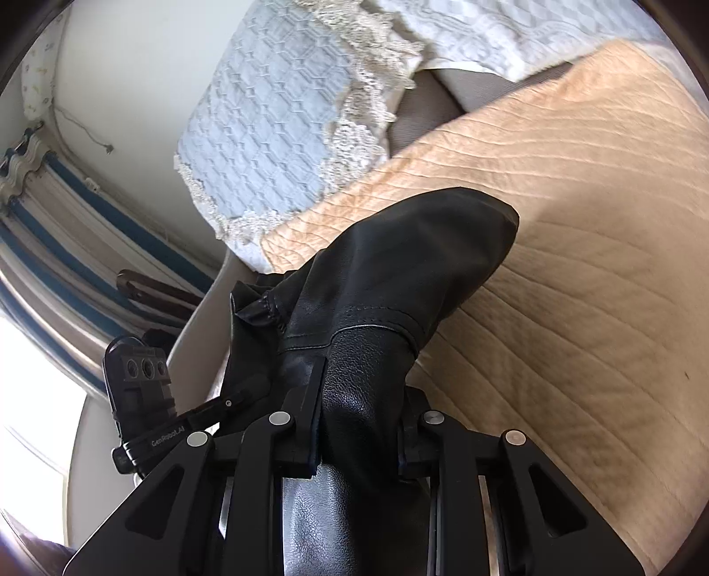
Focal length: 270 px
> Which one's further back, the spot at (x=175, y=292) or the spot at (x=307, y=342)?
The spot at (x=175, y=292).
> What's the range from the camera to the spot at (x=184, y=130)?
Roughly 22.6 in.
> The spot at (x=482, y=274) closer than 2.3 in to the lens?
Nope.
